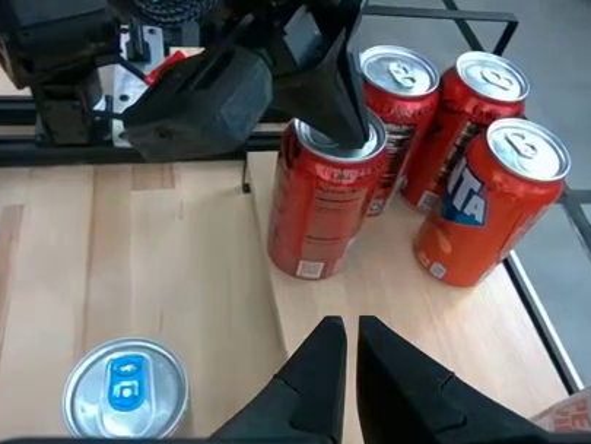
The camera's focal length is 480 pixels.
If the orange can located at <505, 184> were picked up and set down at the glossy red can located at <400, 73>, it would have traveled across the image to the left.
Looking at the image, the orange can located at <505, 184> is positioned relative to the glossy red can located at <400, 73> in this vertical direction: down.
